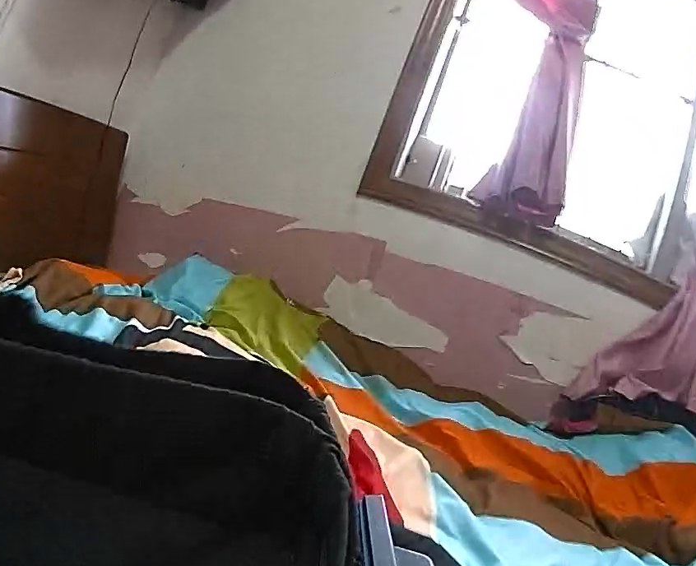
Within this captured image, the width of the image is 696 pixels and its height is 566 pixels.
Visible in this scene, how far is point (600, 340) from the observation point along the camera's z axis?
48.94 inches

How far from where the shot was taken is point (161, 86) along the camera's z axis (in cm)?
166.7

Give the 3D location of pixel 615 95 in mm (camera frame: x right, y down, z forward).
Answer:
(786, -597, 1297)

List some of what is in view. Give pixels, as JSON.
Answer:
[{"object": "window", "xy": [662, 131]}]

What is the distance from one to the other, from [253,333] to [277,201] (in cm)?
54.3

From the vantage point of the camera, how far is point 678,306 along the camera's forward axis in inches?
44.75

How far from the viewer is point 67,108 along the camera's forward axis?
1348 millimetres

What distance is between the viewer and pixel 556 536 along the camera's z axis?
2.227 feet

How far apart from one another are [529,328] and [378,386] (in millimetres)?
484

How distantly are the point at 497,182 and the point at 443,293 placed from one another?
34.1cm

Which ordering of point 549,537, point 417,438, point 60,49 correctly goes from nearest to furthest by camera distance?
point 549,537, point 417,438, point 60,49

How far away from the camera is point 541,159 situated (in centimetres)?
123.4

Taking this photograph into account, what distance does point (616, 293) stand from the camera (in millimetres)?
1239

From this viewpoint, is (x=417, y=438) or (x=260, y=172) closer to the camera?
(x=417, y=438)

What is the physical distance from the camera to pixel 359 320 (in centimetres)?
144.3

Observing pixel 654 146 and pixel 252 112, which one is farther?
pixel 252 112

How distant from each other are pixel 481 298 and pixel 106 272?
3.148ft

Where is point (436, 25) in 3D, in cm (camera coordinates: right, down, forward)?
(26.9, -81.5, 141.8)
